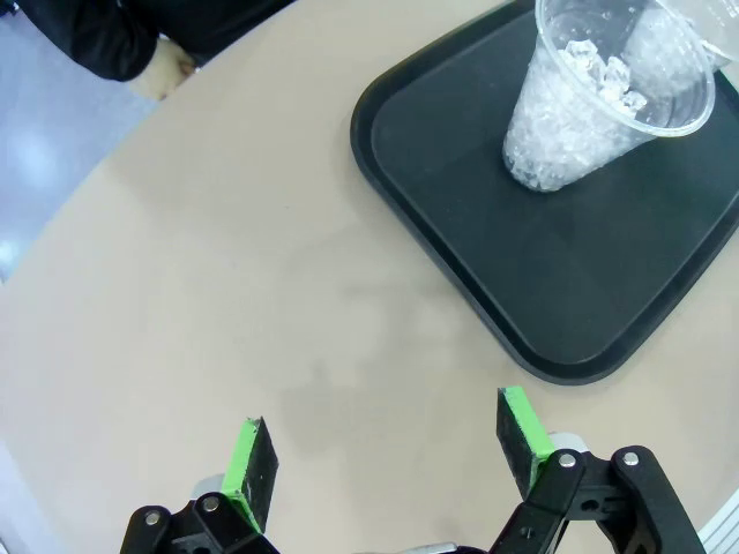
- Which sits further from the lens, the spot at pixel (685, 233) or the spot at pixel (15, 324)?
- The spot at pixel (15, 324), I'd say.
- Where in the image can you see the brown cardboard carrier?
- I can't answer that: there isn't a brown cardboard carrier in the photo.
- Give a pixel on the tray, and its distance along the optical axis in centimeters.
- (520, 255), 28 centimeters
